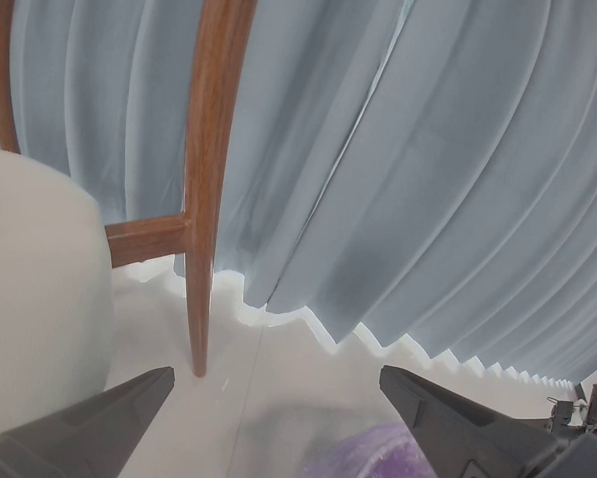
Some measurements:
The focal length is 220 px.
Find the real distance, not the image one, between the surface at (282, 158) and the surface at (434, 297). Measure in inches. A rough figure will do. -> 19 inches.
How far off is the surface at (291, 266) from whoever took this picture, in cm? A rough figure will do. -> 47 centimetres.
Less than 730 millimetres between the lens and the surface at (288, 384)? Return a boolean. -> True
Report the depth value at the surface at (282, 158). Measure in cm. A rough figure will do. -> 44 centimetres.
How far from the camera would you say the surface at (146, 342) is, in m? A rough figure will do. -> 0.39 metres.
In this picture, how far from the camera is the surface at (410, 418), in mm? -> 62 millimetres.
